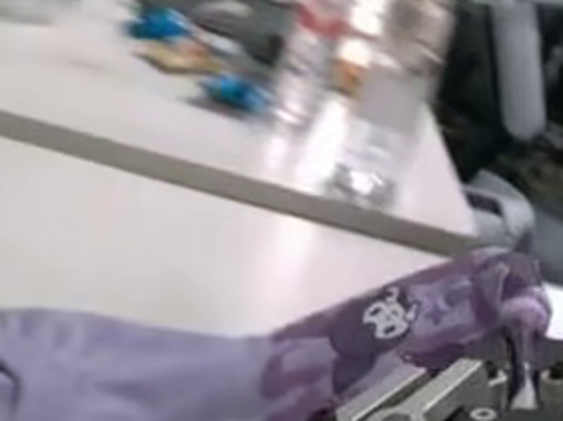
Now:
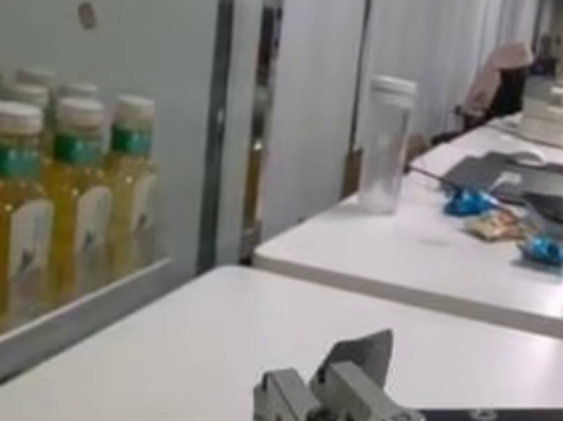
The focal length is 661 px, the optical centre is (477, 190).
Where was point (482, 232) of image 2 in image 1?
[159, 60]
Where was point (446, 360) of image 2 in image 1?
[19, 206]
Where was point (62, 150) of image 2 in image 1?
out of view
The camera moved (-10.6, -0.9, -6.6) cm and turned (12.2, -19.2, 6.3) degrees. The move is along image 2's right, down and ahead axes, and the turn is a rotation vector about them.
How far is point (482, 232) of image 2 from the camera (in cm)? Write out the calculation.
Match in image 1: (159, 60)
Lens distortion: small
Without the rotation = (159, 60) rotated by (-12.2, 19.2, -6.3) degrees = (401, 229)
Shift in x = 401 - 482 = -81 px
Pixels from centre = 401 - 477 = -76 px
Depth = (focal length * move right - pixels from centre * move ahead) / shift = (661 * (-10.6) - (-76) * (-6.6)) / (-81) = (-7006.6 - 501.6) / (-81) = -7508.2 / (-81) = 92.7 cm
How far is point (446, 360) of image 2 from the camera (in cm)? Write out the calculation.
Match in image 1: (19, 206)
Lens distortion: too large to triangulate
Depth ~ 53.3 cm
